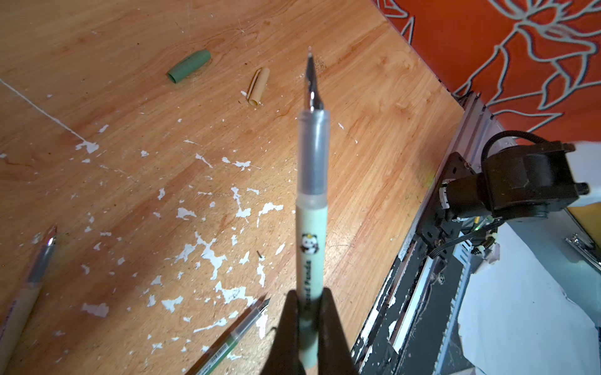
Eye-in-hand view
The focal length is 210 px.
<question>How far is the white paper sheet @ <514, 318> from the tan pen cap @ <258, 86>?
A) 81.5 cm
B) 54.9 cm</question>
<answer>B) 54.9 cm</answer>
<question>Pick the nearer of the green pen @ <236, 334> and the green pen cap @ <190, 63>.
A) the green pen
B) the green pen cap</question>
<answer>A) the green pen</answer>
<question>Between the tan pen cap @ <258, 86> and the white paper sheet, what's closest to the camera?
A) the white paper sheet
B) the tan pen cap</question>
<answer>B) the tan pen cap</answer>
